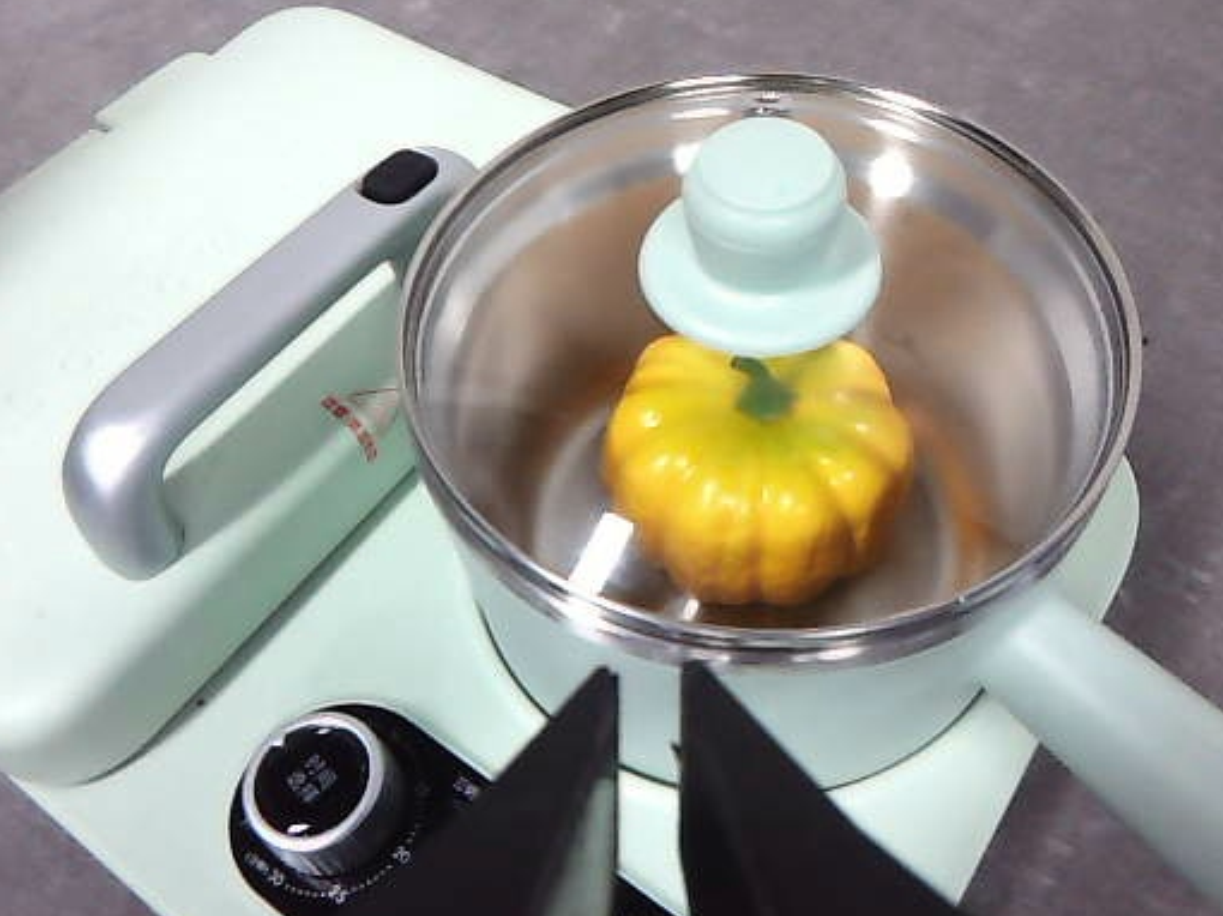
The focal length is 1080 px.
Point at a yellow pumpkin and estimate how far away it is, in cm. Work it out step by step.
Pixel: (756, 471)
Endpoints: (602, 467), (909, 476)
Apparent span = sqrt((909 - 602)^2 + (476 - 467)^2) = 307 px
True span ≈ 7.7 cm
Distance from the camera = focal length * true span / apparent span = 1080 * 7.7 / 307 = 27.1 cm
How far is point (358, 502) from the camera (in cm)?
30.4
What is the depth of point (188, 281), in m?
0.326
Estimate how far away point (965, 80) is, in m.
0.503
